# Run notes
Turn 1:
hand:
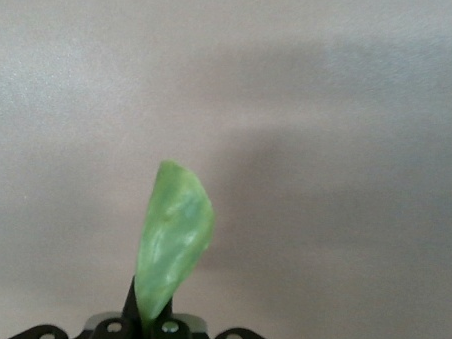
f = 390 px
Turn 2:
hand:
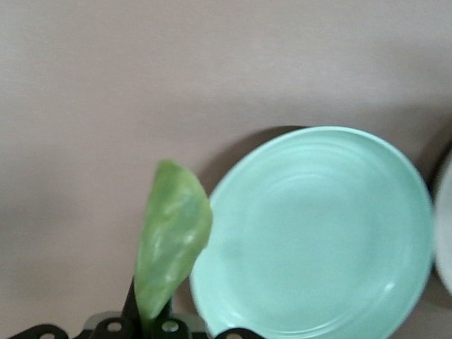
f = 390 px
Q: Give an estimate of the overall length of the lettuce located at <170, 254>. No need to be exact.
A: 2 inches
